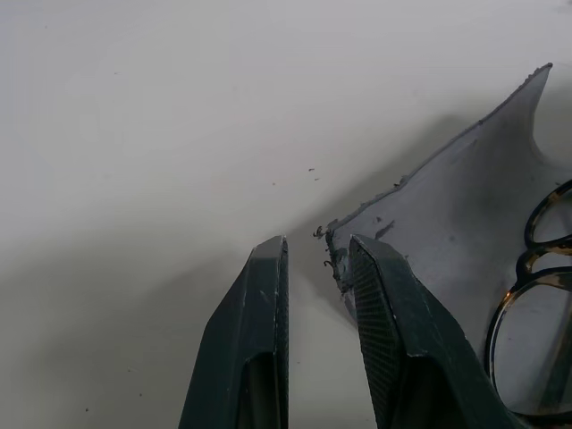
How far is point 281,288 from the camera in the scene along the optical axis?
7.7cm

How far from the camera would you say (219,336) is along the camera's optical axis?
0.07 meters

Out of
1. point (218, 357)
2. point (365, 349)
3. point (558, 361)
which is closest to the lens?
point (218, 357)

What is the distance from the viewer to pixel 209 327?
6.7 centimetres

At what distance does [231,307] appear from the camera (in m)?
0.07

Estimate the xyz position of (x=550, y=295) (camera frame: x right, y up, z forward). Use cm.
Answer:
(10.6, -3.2, 13.9)

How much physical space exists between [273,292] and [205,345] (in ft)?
0.05

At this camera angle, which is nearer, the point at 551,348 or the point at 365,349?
the point at 365,349

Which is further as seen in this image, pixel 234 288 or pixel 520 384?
pixel 520 384

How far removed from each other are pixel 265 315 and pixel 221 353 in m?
0.01

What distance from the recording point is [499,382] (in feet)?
0.41

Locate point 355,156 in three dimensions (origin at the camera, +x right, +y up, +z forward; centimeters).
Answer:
(3.6, 3.1, 18.6)

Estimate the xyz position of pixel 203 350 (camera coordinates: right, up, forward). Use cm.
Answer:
(-1.5, -2.4, 6.3)

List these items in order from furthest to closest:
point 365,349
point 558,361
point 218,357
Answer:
1. point 558,361
2. point 365,349
3. point 218,357

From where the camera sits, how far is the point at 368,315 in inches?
3.15

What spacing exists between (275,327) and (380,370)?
2.4 cm

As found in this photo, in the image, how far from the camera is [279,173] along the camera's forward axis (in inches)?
7.05

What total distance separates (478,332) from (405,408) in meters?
0.09

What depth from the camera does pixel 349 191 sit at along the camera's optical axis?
16.9cm

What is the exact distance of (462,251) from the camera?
0.15 metres

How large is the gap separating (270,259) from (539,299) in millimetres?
121
